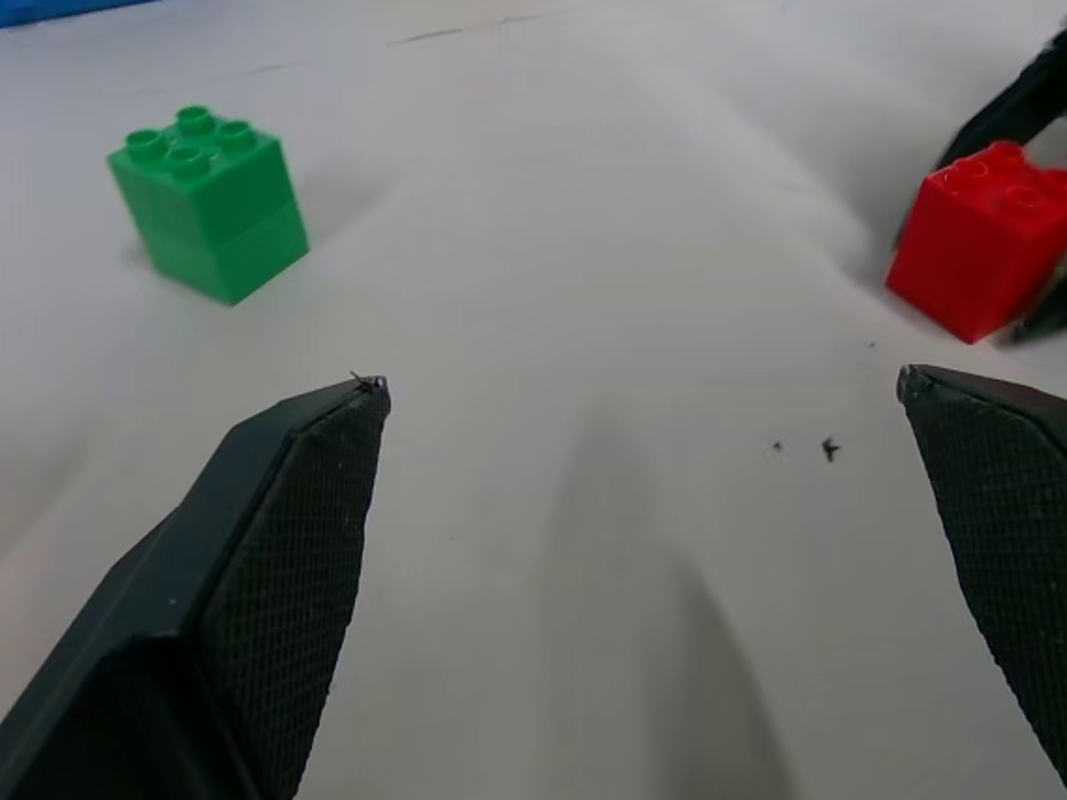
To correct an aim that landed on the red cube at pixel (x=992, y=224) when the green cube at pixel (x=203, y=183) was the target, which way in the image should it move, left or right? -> left
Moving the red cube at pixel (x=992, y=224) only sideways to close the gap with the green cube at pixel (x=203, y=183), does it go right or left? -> left
